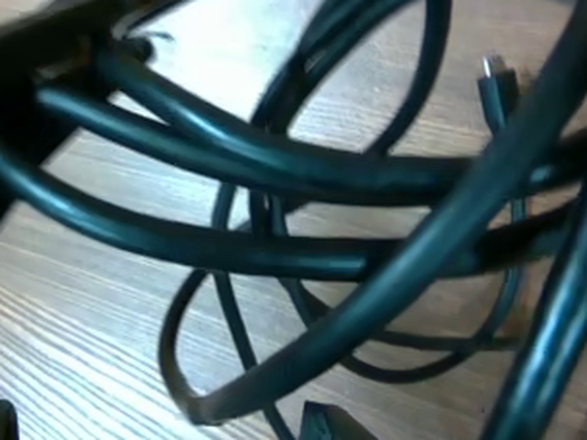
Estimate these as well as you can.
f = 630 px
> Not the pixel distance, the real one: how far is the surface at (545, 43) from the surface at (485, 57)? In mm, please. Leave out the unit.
22
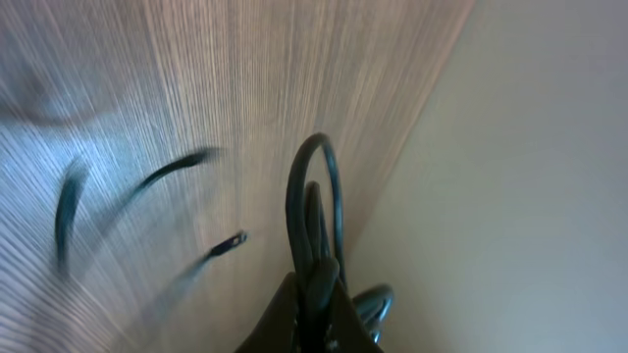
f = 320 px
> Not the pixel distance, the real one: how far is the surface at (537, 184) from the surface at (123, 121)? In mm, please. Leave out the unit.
481
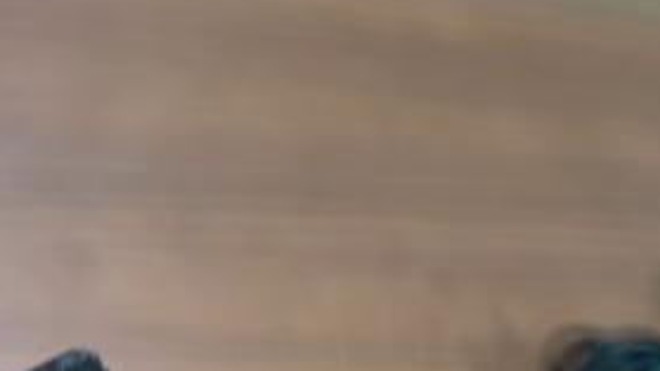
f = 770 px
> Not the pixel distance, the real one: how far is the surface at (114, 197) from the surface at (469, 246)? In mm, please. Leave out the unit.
186
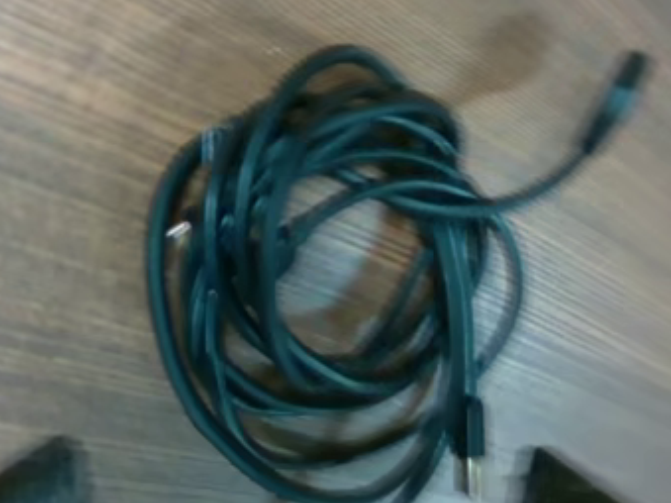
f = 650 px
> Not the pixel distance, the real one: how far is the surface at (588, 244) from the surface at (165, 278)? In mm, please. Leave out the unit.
196
